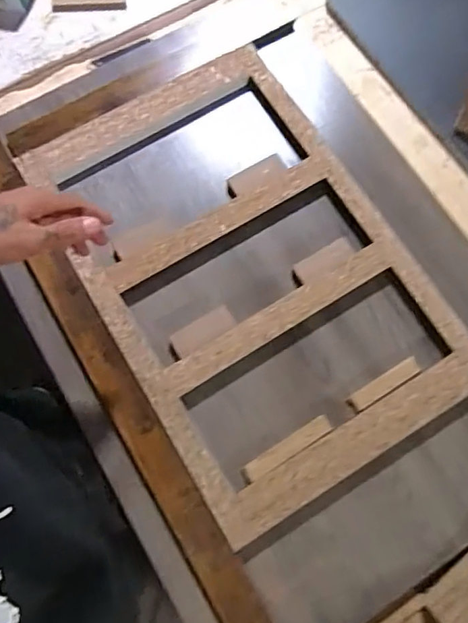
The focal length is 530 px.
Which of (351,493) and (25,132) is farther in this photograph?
(25,132)

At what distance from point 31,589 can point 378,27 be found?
0.831m

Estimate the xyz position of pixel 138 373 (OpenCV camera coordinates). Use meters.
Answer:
(-0.114, 0.075, 0.643)

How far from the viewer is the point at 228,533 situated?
0.599 m

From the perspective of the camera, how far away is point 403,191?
750 millimetres

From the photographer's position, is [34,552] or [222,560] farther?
[222,560]

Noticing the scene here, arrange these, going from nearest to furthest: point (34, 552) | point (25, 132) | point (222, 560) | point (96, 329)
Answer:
point (34, 552) < point (222, 560) < point (96, 329) < point (25, 132)

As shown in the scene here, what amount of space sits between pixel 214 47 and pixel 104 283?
38.6 cm

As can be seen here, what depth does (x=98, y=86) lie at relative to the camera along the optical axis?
0.748 meters

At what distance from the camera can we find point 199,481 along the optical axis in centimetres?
61.2

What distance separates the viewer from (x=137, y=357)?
64.8 centimetres

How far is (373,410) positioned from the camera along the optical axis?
628 millimetres

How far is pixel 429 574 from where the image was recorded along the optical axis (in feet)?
1.961

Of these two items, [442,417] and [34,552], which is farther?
[442,417]

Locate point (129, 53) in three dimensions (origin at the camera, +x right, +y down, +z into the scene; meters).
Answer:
(-0.153, -0.376, 0.766)

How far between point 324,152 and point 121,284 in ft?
1.052

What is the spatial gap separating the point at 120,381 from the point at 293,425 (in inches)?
8.45

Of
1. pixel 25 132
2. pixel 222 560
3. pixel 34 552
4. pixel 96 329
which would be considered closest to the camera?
pixel 34 552

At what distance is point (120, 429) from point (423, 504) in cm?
36.0

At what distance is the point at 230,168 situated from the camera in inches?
28.93

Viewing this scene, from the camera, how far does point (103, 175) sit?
0.725m

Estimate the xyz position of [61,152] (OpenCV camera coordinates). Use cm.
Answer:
(-23.1, -21.3, 71.2)

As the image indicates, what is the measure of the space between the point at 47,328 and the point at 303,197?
370mm
